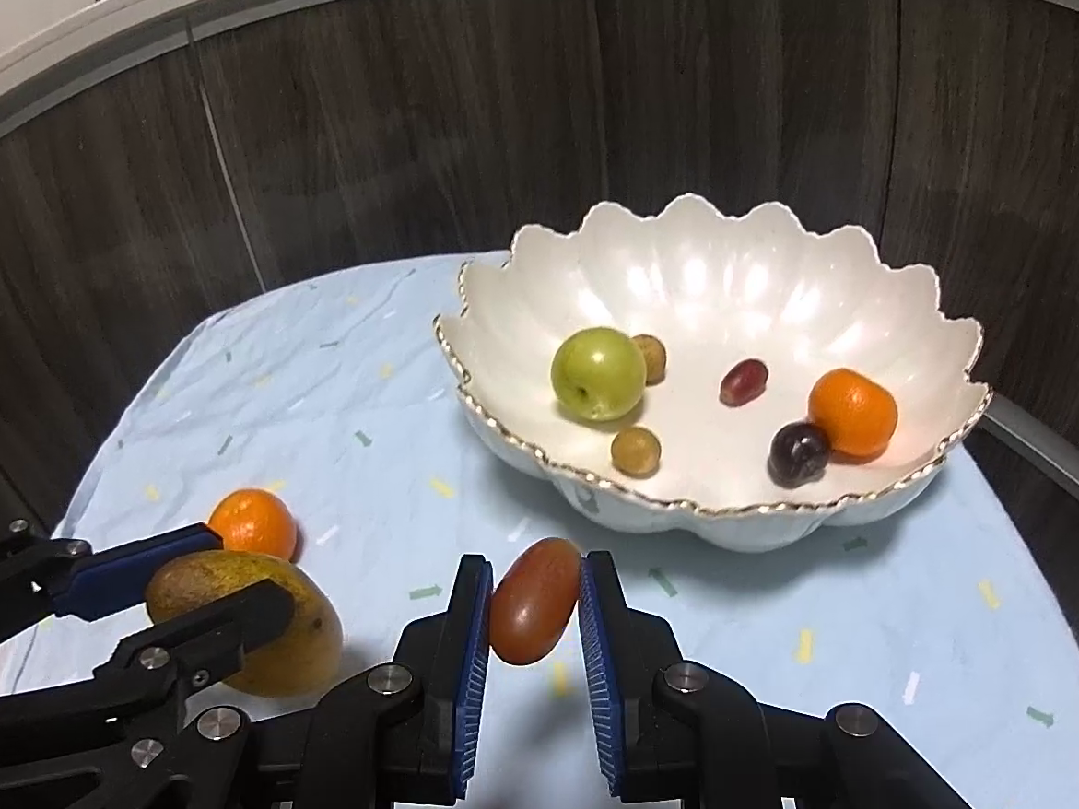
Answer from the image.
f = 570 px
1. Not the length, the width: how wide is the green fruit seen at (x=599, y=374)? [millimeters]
47 millimeters
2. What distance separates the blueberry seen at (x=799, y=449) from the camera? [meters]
0.24 meters
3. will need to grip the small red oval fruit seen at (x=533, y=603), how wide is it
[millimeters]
16 millimeters
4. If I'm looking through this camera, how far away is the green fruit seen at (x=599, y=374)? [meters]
0.27 meters
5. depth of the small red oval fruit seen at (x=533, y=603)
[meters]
0.11 meters
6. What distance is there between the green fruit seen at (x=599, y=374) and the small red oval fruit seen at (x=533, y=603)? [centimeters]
18 centimeters
